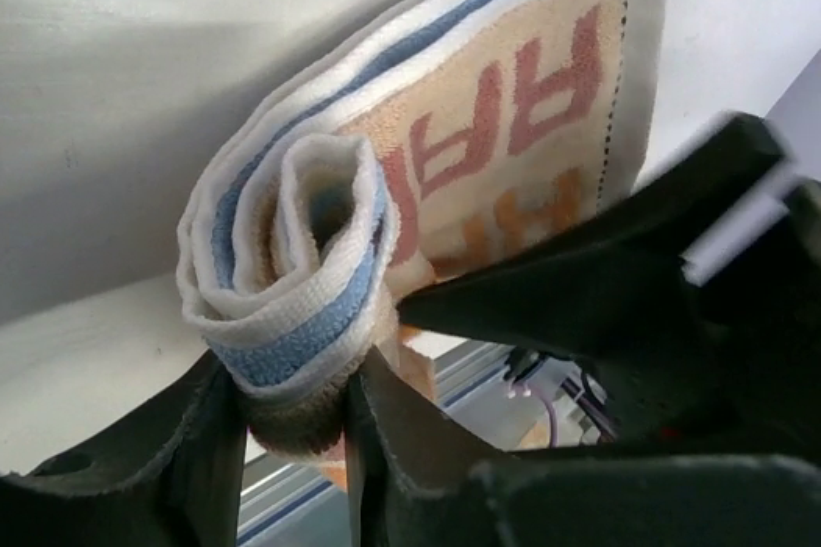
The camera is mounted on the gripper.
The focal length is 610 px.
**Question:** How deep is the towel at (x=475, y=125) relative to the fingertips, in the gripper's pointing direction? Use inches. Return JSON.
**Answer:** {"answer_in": 2.2}

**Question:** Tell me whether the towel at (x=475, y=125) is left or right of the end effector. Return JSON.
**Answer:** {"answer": "right"}

